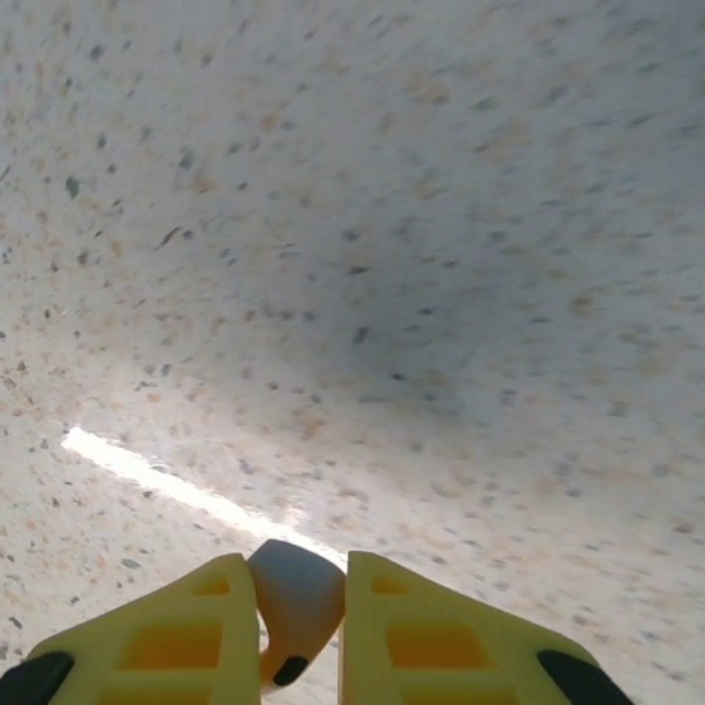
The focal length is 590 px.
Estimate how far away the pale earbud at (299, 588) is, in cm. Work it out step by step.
Physical span ≈ 1.8 cm
Opposite edges: (294, 545), (309, 665)
Span in pixels = √((309 - 294)² + (665 - 545)²) = 121 px
Depth = focal length · physical span / span in pixels = 590 · 1.8 / 121 = 8.8 cm
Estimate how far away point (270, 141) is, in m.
0.126
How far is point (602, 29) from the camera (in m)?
0.116
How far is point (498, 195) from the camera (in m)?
0.124
